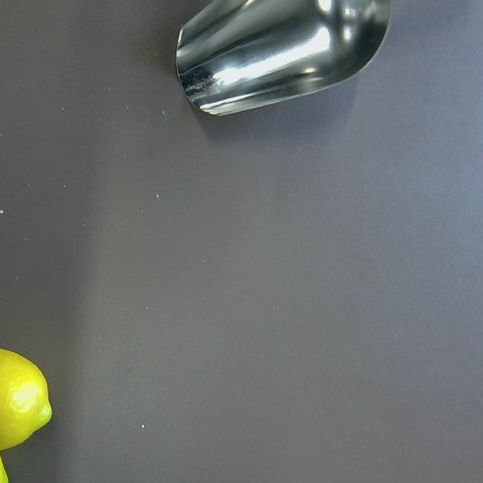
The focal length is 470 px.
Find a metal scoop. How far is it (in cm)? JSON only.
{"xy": [250, 54], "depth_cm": 33.3}
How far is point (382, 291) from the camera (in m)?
0.37
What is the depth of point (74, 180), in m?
0.35
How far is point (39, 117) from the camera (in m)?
0.35
